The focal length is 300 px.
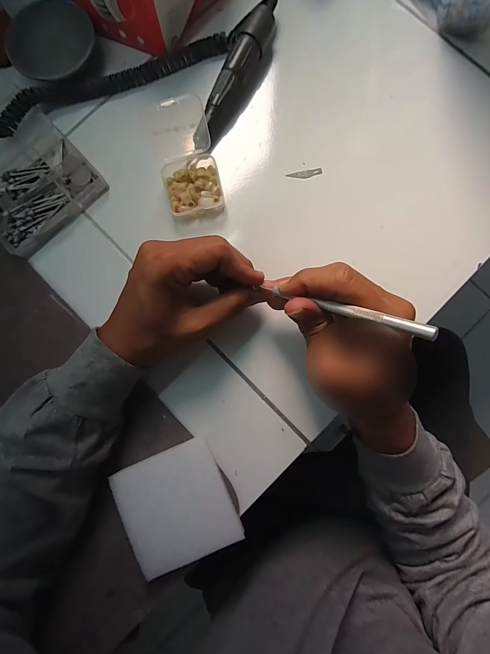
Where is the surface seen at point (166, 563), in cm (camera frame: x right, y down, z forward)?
(-6.8, 20.5, 26.3)

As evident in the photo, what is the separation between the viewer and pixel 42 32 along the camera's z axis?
0.32 metres

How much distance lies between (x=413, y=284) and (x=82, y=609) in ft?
2.43

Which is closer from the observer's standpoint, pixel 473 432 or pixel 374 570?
pixel 374 570

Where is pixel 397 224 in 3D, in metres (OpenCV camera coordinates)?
(0.313, -0.210, 0.623)

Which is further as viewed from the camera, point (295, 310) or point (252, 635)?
point (252, 635)

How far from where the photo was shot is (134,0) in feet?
0.92

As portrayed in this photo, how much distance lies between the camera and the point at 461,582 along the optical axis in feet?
0.93

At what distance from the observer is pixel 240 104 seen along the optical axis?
1.048ft

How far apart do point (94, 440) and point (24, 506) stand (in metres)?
0.06

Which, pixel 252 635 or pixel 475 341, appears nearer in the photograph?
pixel 252 635

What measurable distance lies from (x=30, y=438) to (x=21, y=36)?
399 mm

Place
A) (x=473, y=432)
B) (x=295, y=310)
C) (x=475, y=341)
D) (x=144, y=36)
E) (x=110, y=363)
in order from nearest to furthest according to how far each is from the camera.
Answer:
(x=295, y=310) → (x=110, y=363) → (x=144, y=36) → (x=473, y=432) → (x=475, y=341)

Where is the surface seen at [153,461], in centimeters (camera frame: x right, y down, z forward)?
(-8.2, 12.0, 27.0)

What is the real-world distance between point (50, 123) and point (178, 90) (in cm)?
14.1

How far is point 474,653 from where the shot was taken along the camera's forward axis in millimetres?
242

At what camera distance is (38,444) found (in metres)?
0.23

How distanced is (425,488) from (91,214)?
0.42 meters

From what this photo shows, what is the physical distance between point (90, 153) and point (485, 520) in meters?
1.37

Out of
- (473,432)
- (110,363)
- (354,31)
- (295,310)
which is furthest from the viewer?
(473,432)

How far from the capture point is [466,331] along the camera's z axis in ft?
3.38

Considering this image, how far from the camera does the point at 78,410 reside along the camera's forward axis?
0.772 feet

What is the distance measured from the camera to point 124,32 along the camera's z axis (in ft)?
1.04
